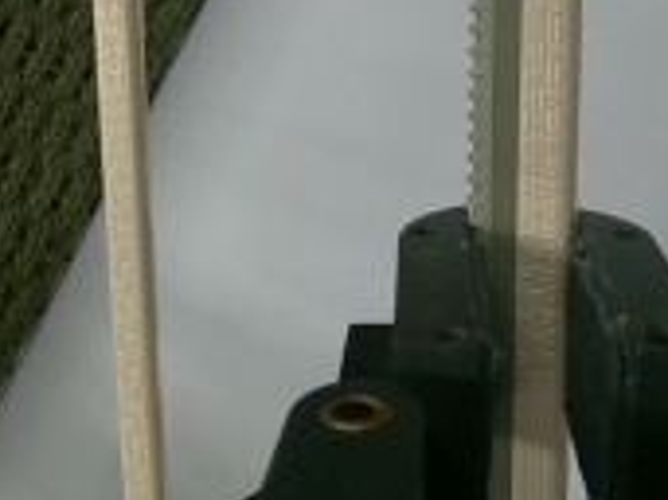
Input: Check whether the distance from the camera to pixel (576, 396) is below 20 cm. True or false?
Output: true
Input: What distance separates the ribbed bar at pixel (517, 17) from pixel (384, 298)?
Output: about 18 cm
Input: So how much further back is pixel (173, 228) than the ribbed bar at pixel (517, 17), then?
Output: about 26 cm
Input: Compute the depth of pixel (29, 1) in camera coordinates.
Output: about 34 cm
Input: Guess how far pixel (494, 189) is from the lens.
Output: about 9 cm
